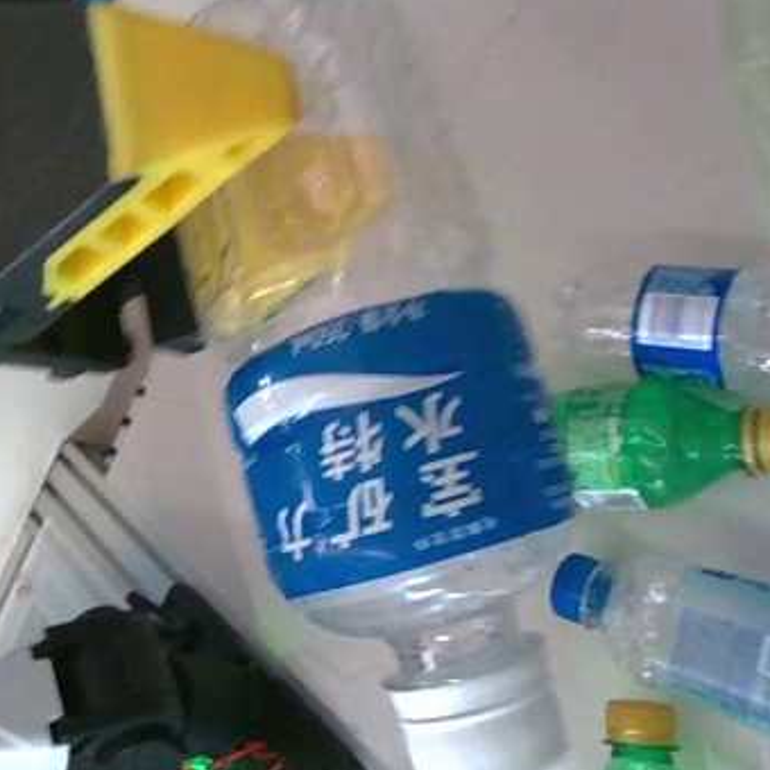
In the camera's view, which direction should the gripper travel to reach the green bottle @ <648, 442>, left or right?
Answer:
right
Which is nearer to bumping into the bottom border of the picture: the blue cap @ <583, 578> or the green bottle @ <648, 442>?
Answer:
the blue cap
If the camera pans right, does the green bottle @ <648, 442> leave the frame earlier or later than whatever is at the centre right now?
Answer:
later
To keep clear of the blue cap @ <583, 578>, should the operator jog the gripper to the right or left, as seen in the camera image?
Answer:
left
